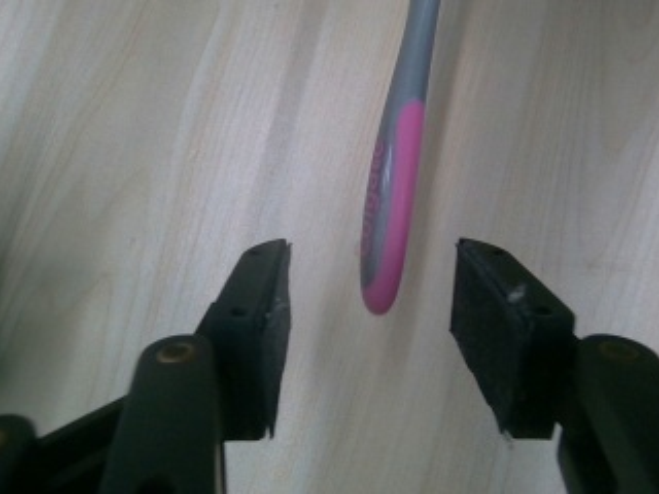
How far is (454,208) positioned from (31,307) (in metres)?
0.16

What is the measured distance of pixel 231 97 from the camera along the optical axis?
0.17m

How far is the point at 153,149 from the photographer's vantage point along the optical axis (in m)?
0.17

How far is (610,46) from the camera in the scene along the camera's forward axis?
0.573ft

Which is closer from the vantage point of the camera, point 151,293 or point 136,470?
point 136,470

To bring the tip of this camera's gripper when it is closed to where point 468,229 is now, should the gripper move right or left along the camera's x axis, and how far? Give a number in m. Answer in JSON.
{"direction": "right", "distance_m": 0.042}

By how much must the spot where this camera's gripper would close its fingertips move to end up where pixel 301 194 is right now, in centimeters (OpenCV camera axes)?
(-2.1, -2.6, 5.6)

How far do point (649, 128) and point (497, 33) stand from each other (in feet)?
0.23

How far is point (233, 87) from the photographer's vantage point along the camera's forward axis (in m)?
0.17

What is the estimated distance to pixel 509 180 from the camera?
6.63 inches

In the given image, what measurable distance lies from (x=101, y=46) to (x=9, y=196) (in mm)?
68

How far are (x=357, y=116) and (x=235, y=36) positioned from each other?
0.06 meters

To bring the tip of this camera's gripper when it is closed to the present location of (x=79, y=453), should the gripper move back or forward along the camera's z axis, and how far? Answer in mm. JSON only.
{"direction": "back", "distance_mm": 51}

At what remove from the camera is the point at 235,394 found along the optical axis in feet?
0.24

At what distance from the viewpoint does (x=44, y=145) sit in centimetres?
17.0

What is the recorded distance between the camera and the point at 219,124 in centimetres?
17.1

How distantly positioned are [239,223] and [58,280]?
70 mm

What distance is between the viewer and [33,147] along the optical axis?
6.68 inches

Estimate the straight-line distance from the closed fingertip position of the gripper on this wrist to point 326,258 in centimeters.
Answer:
5.4

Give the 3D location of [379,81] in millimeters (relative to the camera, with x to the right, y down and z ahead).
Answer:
(20, -65, 174)

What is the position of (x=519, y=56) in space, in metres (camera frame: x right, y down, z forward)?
(0.075, -0.075, 0.174)

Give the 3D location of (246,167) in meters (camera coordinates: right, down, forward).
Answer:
(-0.032, -0.030, 0.169)

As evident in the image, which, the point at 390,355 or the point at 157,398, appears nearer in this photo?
the point at 157,398

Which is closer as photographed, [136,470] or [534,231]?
[136,470]

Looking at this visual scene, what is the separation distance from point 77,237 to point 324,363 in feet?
0.34
